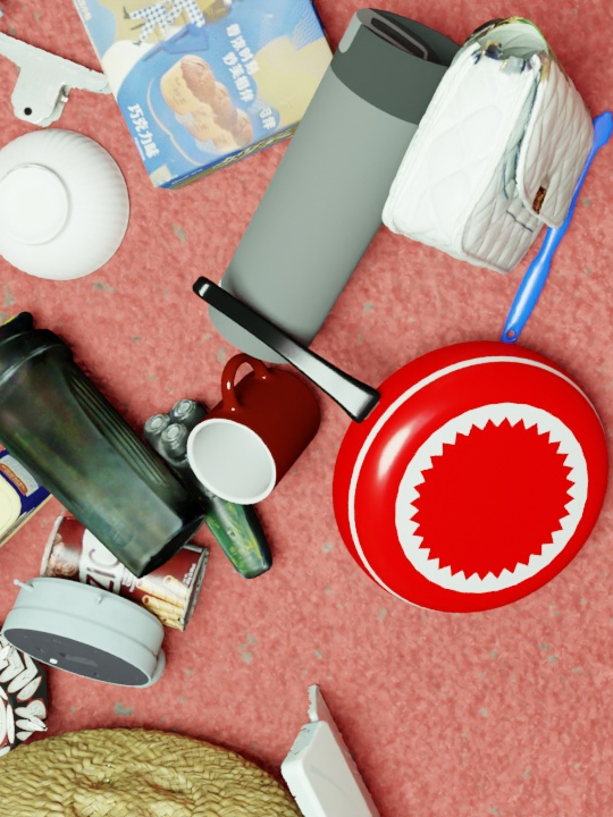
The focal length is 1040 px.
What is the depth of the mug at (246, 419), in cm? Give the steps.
Edge pixels: (286, 369), (218, 497)
Actual size across the view ~ 10.8 cm
Apparent size = sqrt((286 - 218)**2 + (497 - 369)**2) = 145 px
Depth = focal length * actual size / apparent size = 1040 * 10.8 / 145 = 77.5 cm
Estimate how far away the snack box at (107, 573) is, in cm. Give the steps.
Edge pixels: (48, 540), (200, 590)
Actual size across the view ~ 12.9 cm
Apparent size = sqrt((200 - 48)**2 + (590 - 540)**2) = 160 px
Depth = focal length * actual size / apparent size = 1040 * 12.9 / 160 = 83.8 cm
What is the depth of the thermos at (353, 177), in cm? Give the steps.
Edge pixels: (418, 22), (270, 320)
Actual size across the view ~ 22.9 cm
Apparent size = sqrt((418 - 270)**2 + (320 - 22)**2) = 333 px
Depth = focal length * actual size / apparent size = 1040 * 22.9 / 333 = 71.5 cm
